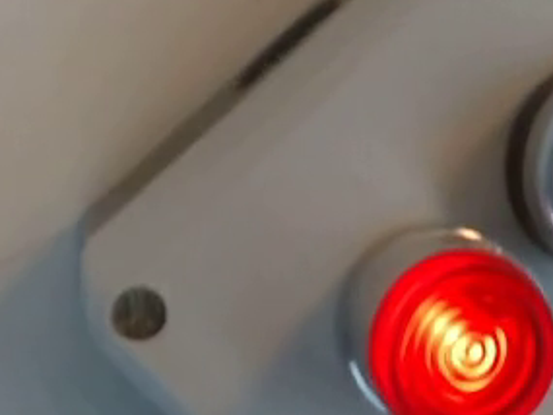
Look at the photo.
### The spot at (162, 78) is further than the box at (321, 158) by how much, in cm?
6.3cm.

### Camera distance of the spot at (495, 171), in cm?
15.8cm.

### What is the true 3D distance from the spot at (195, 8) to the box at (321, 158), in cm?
7.2cm.

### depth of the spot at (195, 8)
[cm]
21.7cm.

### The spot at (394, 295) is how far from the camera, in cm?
14.3cm.

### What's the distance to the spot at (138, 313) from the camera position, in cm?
15.3cm.

